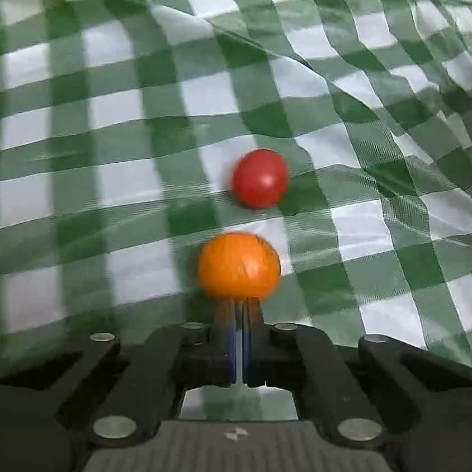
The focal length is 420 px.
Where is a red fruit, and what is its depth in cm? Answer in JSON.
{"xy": [262, 171], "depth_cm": 21.5}
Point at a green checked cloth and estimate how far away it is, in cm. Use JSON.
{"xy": [50, 35], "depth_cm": 26.0}
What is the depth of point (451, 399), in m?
0.063
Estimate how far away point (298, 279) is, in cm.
20.7
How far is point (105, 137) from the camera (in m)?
0.236
